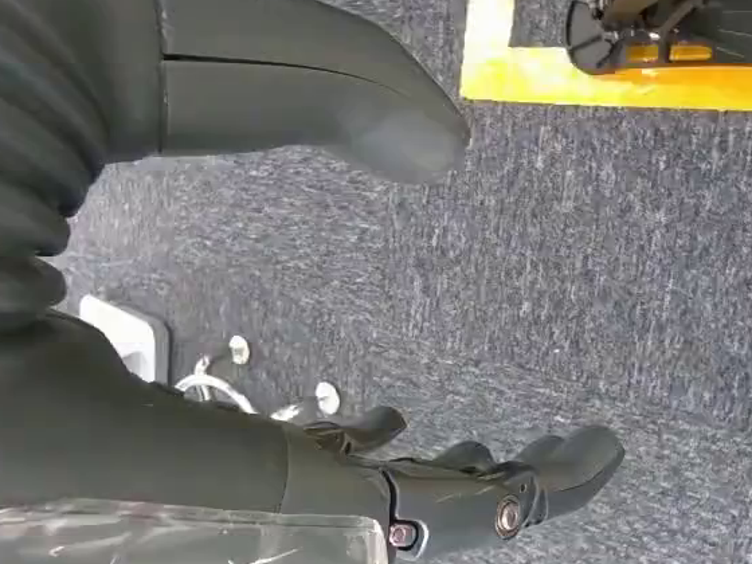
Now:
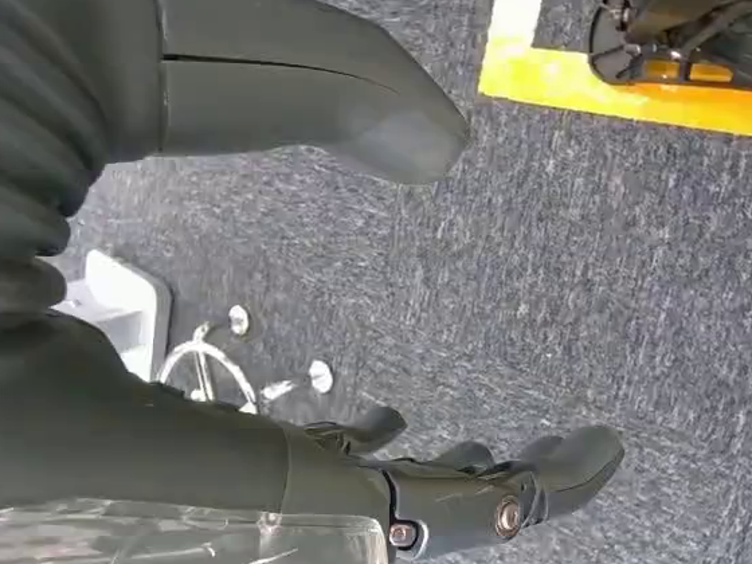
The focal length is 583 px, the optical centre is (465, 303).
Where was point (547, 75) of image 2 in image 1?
[527, 73]
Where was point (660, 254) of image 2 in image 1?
[658, 237]
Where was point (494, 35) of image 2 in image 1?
[471, 40]
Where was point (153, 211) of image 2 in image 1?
[144, 250]
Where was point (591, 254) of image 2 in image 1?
[589, 245]
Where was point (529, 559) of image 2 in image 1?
[557, 561]
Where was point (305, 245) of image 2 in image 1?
[300, 267]
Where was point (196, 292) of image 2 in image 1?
[194, 326]
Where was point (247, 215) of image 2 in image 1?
[239, 244]
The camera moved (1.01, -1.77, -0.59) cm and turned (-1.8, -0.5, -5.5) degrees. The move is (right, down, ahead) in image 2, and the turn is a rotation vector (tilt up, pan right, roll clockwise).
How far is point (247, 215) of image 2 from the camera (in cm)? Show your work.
In image 1: (239, 244)
Lens distortion: small
With the camera's turn undone = (239, 244) rotated by (1.8, 0.5, 5.5) degrees = (251, 204)
Shift in y = 204 - 215 = -11 px
Pixels from centre = 204 - 303 = -99 px
Depth = (focal length * move down - pixels from centre * move ahead) / shift = (583 * (-1.77) - (-99) * (-0.59)) / (-11) = (-1031.91 - 58.41) / (-11) = -1090.32 / (-11) = 99.1 cm
